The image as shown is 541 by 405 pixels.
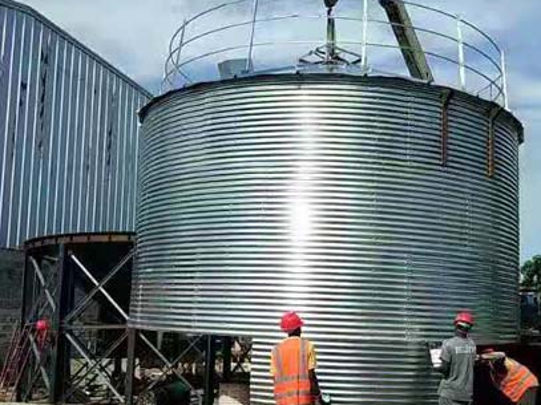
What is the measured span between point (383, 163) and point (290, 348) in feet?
11.0

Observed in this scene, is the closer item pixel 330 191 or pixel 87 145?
pixel 330 191

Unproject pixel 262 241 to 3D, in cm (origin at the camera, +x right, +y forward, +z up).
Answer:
(-11, 1070, -56)

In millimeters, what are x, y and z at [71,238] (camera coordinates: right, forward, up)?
(-4543, 17164, -823)

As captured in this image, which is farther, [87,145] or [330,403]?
[87,145]

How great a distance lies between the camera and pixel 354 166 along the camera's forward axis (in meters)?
10.7

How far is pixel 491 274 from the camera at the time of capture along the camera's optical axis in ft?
37.6

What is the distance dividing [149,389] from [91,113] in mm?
13802

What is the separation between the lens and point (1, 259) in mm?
21588

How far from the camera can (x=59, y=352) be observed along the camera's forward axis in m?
16.6

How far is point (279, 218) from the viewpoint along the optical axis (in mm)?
10659

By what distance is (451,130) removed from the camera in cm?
1116

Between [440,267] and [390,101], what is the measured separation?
8.47ft

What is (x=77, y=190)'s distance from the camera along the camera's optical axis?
25.3m

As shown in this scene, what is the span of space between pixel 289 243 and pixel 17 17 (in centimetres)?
1578

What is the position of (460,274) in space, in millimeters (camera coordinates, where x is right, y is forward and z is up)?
(2869, 10897, -1084)

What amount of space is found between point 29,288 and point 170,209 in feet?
32.0

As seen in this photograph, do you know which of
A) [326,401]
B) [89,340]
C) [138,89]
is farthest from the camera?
[138,89]

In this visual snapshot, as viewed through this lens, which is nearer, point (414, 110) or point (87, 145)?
point (414, 110)

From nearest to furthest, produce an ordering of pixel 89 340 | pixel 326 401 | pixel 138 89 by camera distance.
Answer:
pixel 326 401 < pixel 89 340 < pixel 138 89

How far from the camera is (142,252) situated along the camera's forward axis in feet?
41.7

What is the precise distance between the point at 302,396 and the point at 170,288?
3745 mm

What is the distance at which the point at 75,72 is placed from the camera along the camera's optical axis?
25.6 m
